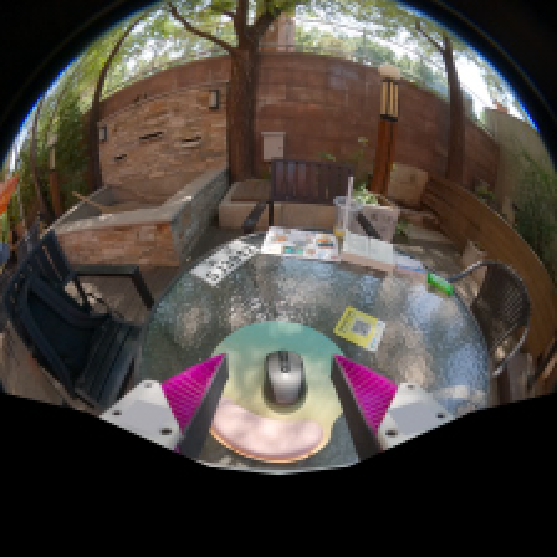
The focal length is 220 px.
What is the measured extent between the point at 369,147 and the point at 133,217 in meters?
3.38

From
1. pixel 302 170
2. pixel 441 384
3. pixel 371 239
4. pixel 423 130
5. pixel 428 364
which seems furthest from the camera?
pixel 423 130

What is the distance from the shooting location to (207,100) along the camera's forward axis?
2168mm

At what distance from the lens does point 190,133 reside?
248.6 cm

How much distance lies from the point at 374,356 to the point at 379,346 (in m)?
0.03

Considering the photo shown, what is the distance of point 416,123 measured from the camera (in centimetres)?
232.7

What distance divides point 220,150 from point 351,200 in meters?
2.85

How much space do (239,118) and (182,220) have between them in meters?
1.82

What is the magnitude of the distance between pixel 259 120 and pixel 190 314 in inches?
129.95

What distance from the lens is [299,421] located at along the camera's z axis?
246 mm

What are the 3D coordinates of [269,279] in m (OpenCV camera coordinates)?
(-0.020, 0.004, 0.490)

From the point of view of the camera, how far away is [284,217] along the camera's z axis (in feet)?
7.56

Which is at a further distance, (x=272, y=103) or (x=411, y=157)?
(x=411, y=157)

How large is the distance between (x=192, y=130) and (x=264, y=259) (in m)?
3.12

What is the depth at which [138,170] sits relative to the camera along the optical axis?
2.76m

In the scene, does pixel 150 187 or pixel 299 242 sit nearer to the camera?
pixel 299 242

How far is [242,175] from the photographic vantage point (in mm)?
2908

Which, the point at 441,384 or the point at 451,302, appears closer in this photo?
the point at 441,384

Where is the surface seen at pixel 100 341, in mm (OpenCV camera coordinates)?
(-719, 259, 618)

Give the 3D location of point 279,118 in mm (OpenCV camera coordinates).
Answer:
(14, -2382, 2601)

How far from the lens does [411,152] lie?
8.877 ft

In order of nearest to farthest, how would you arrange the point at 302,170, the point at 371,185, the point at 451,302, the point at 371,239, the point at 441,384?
the point at 441,384
the point at 451,302
the point at 371,239
the point at 302,170
the point at 371,185

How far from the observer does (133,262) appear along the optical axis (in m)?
1.70
